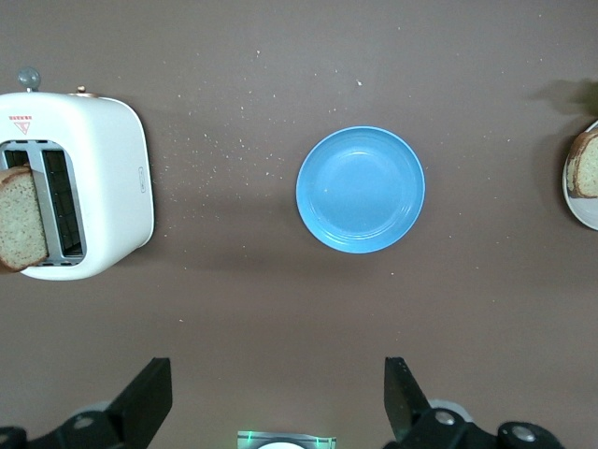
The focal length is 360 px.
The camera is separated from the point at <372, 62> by 53.0cm.
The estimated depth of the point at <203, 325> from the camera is 64.6cm.
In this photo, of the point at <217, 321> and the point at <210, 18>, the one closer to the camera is the point at <210, 18>.
